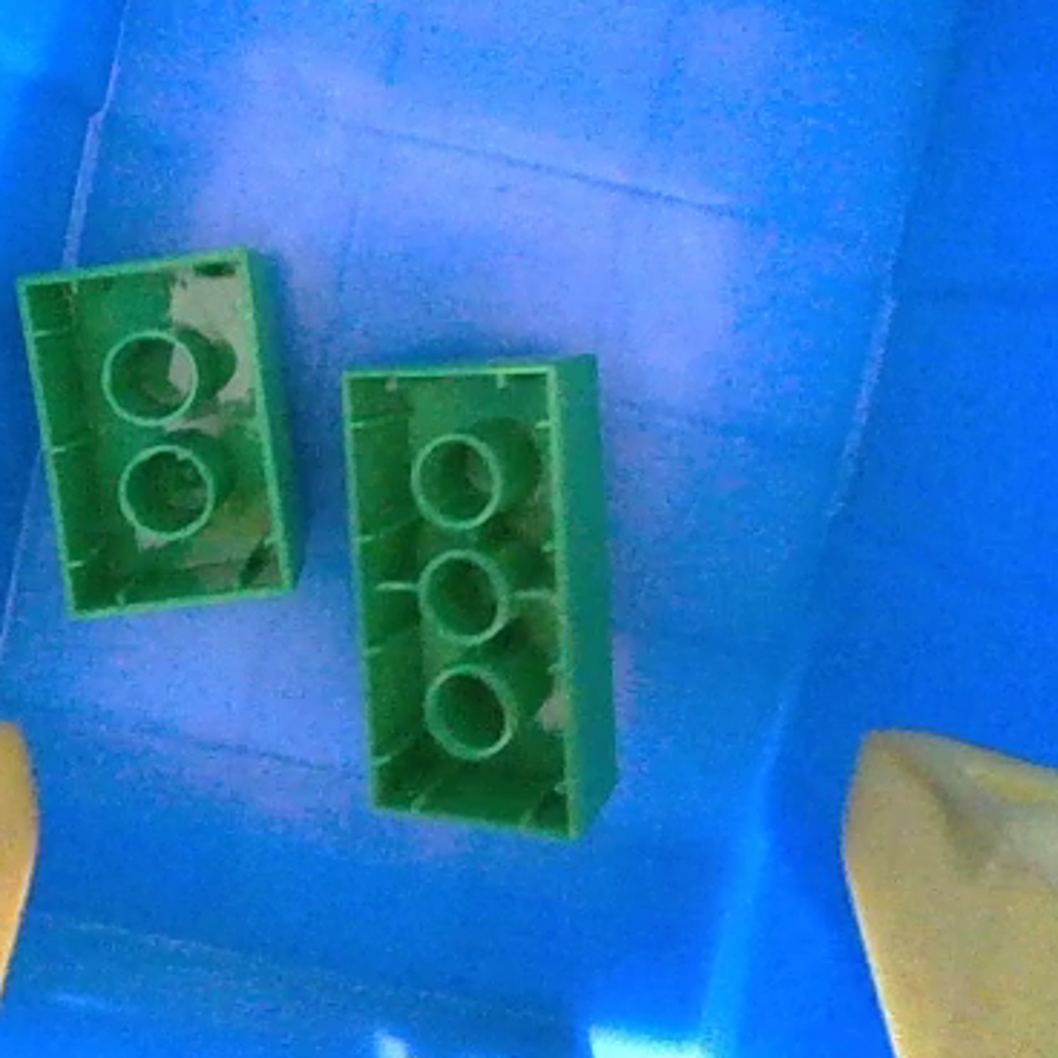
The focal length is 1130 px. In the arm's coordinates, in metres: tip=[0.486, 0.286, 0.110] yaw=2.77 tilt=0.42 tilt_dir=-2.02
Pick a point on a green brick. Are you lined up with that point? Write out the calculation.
Green brick: pixel (472, 461)
Going straight down, the gripper lands at: (425, 609)
Offset right in the image ≈ 0.007 m
Offset up in the image ≈ 0.019 m
Image right, in the arm's axes = (cos(yaw), sin(yaw)) = (cos(2.77), sin(2.77)) = (-0.932, 0.363)
Image up, in the arm's axes = (-sin(yaw), cos(yaw)) = (-0.363, -0.932)
Move = offset right × image right + offset up × image up = 0.007 × (-0.932, 0.363) + 0.019 × (-0.363, -0.932) = (-0.013, -0.015) m
New position = tip + move = (0.486, 0.286) + (-0.013, -0.015) = (0.473, 0.271) m
Distance to move = √((-0.013)² + (-0.015)²) = 0.01985 m
Lined up (within 0.02 m)? 0.01985 < 0.02, so yes
